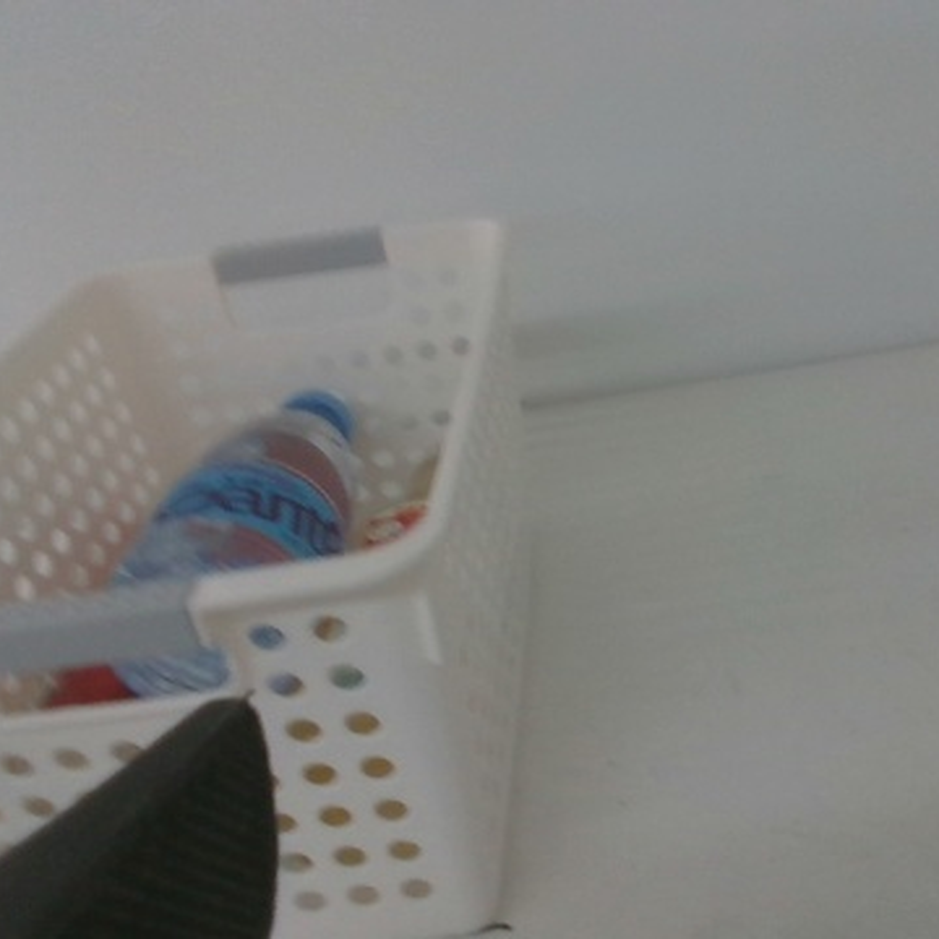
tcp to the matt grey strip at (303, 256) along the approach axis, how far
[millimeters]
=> 387 mm along the approach axis.
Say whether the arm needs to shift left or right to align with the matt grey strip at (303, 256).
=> Left.
